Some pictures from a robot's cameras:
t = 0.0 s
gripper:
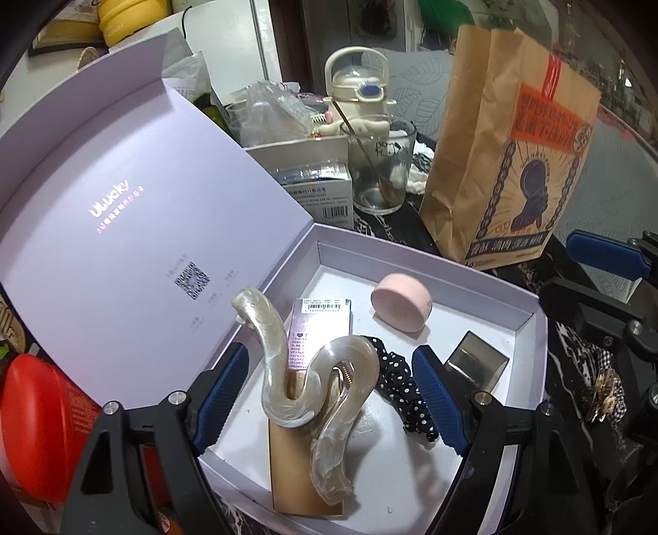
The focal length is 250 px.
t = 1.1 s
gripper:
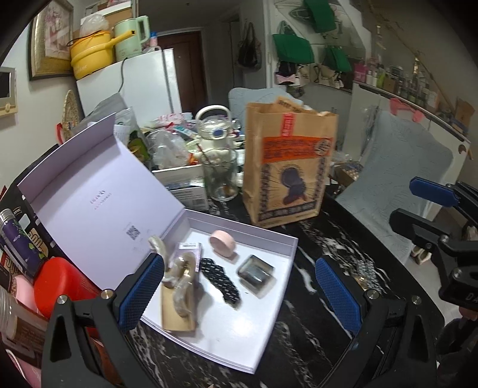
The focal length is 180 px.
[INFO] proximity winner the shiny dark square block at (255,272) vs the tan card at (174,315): the tan card
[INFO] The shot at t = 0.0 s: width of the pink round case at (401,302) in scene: 1.9 inches
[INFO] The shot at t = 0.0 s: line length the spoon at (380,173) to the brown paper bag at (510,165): 6.0 inches
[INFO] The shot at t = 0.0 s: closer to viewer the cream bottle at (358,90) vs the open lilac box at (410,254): the open lilac box
